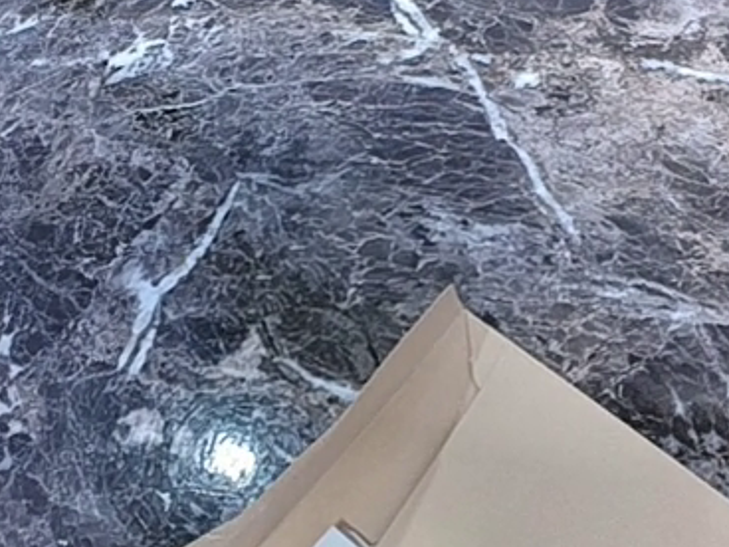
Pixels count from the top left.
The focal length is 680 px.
<question>How far into the scene is the surface at (310, 24), counting from the camera? Roughly is fine.</question>
<answer>About 25 centimetres.</answer>
<question>How much farther than the surface at (317, 437) is the surface at (549, 72) from the camera? Roughly is fine.</question>
<answer>About 4 centimetres.</answer>
<question>How far into the scene is the surface at (224, 361), counting from the camera? Roughly is fine.</question>
<answer>About 19 centimetres.</answer>
<question>At what distance from the camera does the surface at (171, 496) appear? Roughly is fine.</question>
<answer>About 17 centimetres.</answer>
